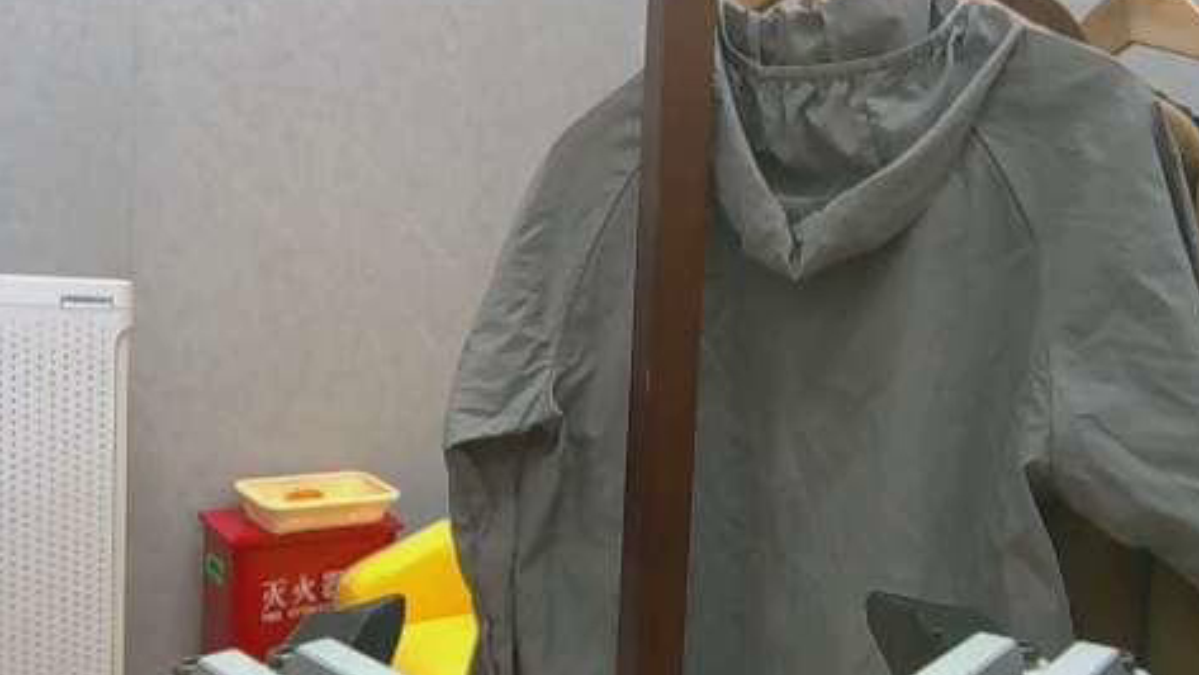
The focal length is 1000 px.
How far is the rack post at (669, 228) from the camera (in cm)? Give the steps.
True span ≈ 4.4 cm
Edges: (639, 227), (705, 230)
Apparent span = √((705 − 639)² + (230 − 227)²) = 66 px
Distance from the camera = focal length × true span ÷ apparent span = 1000 × 4.4 ÷ 66 = 66.7 cm
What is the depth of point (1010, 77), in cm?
57.9
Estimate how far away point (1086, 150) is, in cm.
55.1
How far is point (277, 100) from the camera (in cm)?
197.2
